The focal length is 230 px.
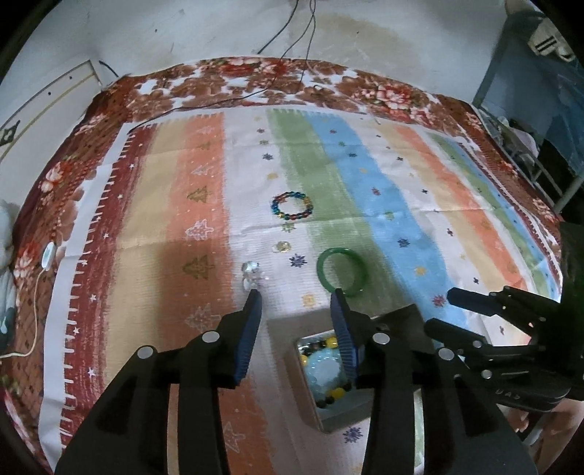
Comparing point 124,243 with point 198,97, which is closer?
point 124,243

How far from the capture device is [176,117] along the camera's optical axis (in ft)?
1.587

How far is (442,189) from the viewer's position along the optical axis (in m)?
0.475

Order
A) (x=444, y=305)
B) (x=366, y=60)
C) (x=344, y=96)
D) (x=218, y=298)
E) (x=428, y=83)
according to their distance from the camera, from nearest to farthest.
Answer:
(x=218, y=298) < (x=444, y=305) < (x=344, y=96) < (x=366, y=60) < (x=428, y=83)

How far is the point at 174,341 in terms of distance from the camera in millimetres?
209

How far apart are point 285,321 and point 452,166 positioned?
716 mm

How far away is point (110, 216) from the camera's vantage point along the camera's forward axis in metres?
0.289

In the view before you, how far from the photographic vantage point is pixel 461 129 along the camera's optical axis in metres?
0.808

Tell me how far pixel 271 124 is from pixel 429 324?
1.761ft

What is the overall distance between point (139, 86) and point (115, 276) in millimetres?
780

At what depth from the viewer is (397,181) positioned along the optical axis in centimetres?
44.9

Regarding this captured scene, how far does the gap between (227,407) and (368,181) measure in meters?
0.445

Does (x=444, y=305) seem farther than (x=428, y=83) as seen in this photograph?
No

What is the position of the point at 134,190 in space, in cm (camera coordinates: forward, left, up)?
(33.0, 30.0, 9.5)

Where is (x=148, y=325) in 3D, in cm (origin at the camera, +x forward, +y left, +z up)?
(21.2, 17.6, -10.0)

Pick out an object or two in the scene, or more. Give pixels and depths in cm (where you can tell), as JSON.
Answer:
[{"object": "green bangle", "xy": [341, 271]}, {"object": "blue metal rack", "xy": [529, 91]}, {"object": "multicoloured bead bracelet", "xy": [292, 205]}, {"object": "floral bedcover", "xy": [234, 84], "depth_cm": 62.1}, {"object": "yellow-and-black bracelet", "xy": [330, 389]}]

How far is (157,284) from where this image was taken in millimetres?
245

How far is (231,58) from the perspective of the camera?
2.263 feet
